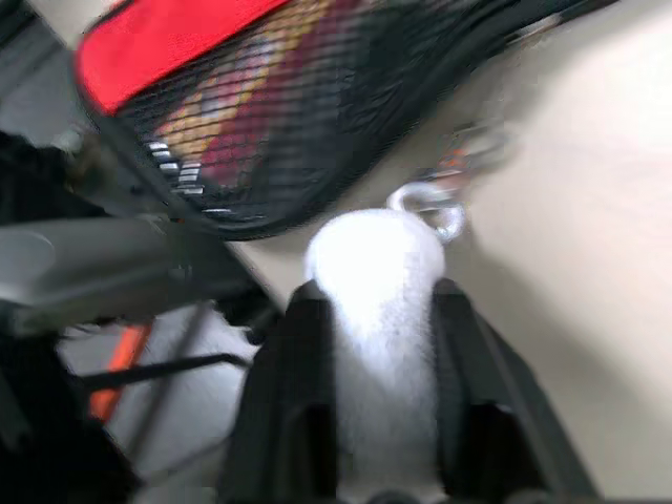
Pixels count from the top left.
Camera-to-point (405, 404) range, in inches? Roughly 3 inches from the viewpoint.
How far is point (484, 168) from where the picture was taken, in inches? Approximately 6 inches.
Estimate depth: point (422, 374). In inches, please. The depth is 3 inches.
